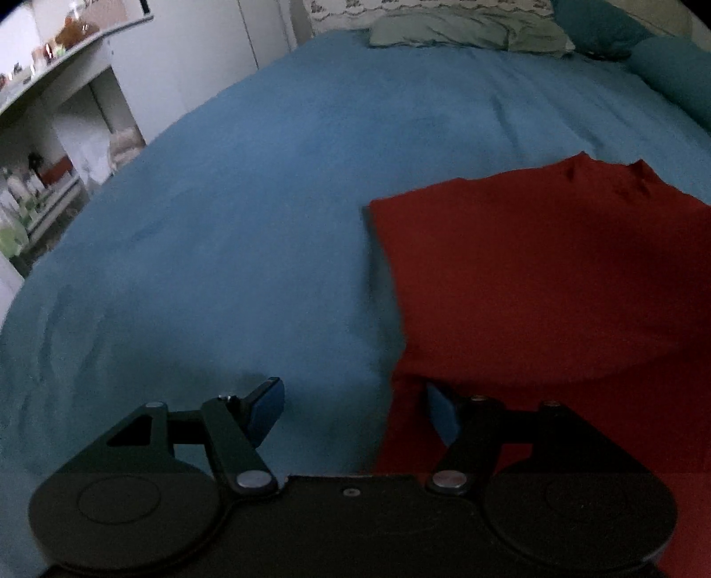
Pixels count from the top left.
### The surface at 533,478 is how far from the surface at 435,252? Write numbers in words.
Six inches

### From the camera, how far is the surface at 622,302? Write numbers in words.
Six inches

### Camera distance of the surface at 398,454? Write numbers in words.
Five inches

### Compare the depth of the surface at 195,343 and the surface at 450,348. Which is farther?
The surface at 195,343

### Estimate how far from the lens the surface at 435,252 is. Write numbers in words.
Eight inches

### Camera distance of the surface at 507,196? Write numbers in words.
Nine inches

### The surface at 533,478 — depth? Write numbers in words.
Two inches

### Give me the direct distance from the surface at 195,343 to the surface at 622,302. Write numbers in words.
Ten inches

